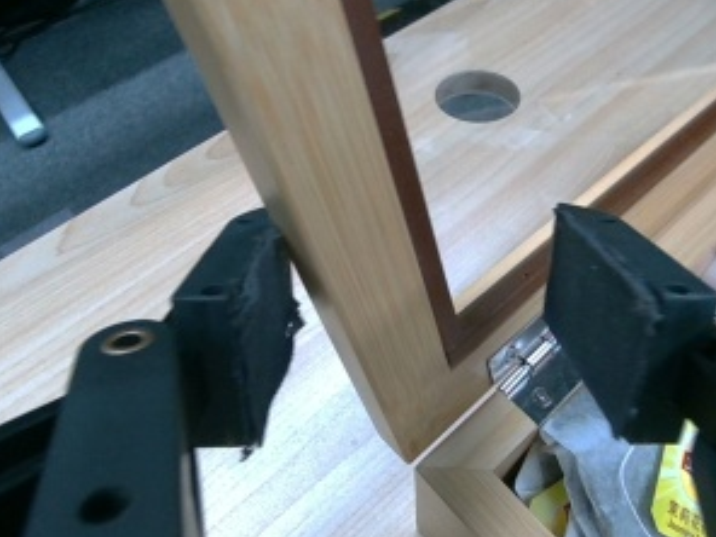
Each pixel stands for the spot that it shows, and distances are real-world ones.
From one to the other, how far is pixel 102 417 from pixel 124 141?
144.3 centimetres

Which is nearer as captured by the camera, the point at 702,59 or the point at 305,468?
the point at 305,468

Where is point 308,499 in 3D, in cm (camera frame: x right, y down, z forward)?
(-1.7, 8.0, 18.5)

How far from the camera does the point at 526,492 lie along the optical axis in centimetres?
13.5

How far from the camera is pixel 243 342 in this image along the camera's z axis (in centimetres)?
7.5

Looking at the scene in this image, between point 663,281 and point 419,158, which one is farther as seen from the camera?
point 419,158

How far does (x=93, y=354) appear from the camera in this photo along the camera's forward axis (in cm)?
7.0

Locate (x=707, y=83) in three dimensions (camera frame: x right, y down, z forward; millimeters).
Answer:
(206, -109, 294)

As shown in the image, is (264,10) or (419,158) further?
(419,158)

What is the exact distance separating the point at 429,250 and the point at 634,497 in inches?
3.28

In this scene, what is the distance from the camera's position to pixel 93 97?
4.818 feet

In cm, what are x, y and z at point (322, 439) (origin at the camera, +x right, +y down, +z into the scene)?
(-1.3, 6.3, 19.7)

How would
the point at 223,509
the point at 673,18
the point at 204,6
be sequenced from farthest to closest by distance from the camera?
the point at 673,18
the point at 223,509
the point at 204,6

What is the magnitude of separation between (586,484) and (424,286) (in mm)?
69

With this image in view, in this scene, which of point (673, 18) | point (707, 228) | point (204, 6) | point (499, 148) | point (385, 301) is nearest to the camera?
point (204, 6)

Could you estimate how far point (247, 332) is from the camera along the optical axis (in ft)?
0.252

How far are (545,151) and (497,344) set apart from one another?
186mm

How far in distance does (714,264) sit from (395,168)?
0.483ft

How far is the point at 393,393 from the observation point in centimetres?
10.6

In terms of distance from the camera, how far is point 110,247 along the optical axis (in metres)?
0.263

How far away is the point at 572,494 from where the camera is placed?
12.3 centimetres

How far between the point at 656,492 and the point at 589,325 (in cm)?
6.4

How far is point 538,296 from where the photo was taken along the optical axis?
12.1cm
